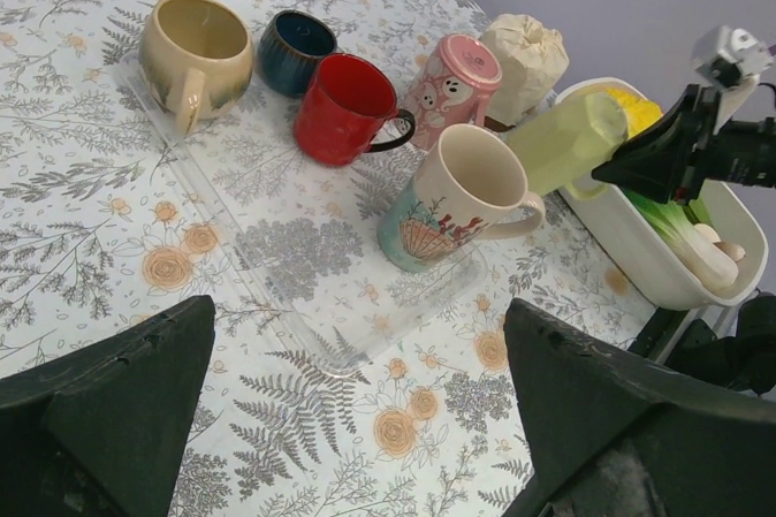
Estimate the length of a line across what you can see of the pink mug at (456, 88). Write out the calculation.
Real size ~ 13.8 cm
Opposite edges: (421, 148), (482, 45)
Apparent size = sqrt((482 - 421)**2 + (148 - 45)**2) = 120 px
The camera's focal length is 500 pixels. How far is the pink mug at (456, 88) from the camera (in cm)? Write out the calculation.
Distance = focal length * real size / apparent size = 500 * 13.8 / 120 = 57.5 cm
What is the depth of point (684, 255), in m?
0.662
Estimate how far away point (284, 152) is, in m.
0.528
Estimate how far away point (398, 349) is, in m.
0.468
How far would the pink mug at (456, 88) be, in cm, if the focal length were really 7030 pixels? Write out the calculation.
Distance = focal length * real size / apparent size = 7030 * 13.8 / 120 = 808.5 cm
